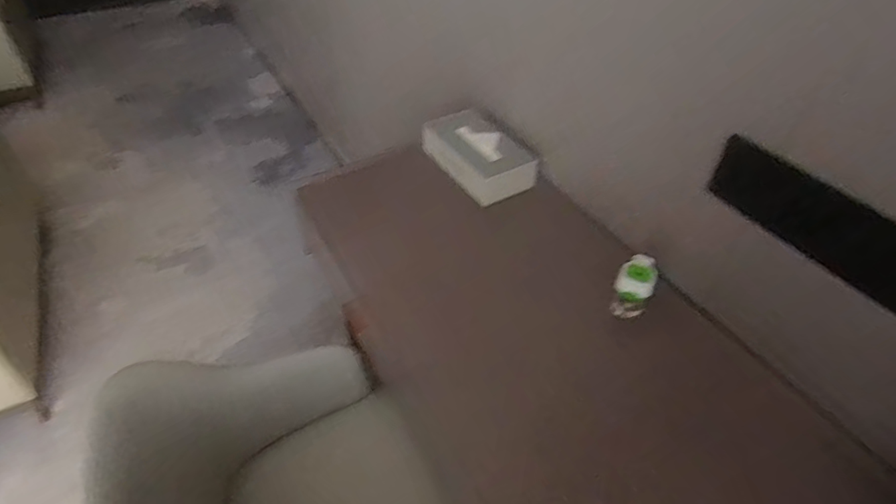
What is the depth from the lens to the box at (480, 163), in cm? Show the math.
Opposite edges: (440, 117), (520, 193)
Actual size across the view: about 22.5 cm
Size in pixels = sqrt((520 - 440)^2 + (193 - 117)^2) = 110 px
Focal length: about 530 px
Depth = focal length * actual size / size in pixels = 530 * 22.5 / 110 = 108.4 cm
